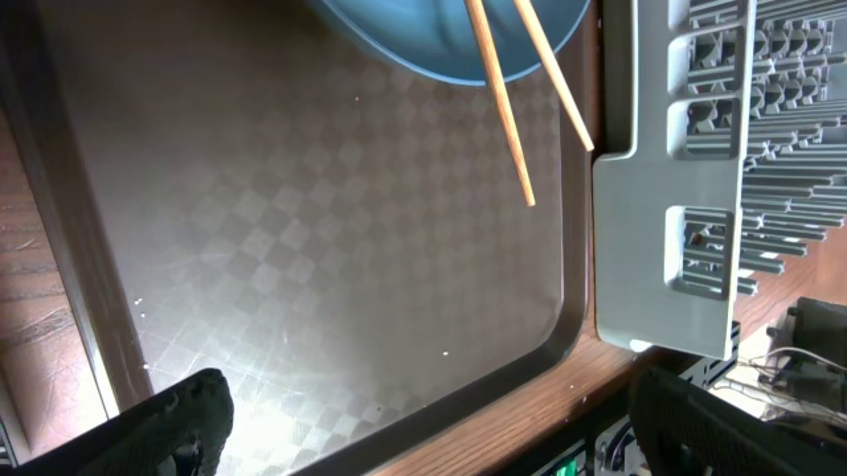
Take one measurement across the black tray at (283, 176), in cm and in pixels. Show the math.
Physical size ≈ 30.5 cm
Edge pixels: (50, 237), (585, 237)
Size in the image = 585 - 50 = 535 px
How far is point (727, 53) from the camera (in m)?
0.268
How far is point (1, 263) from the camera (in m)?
0.153
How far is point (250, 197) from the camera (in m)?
0.196
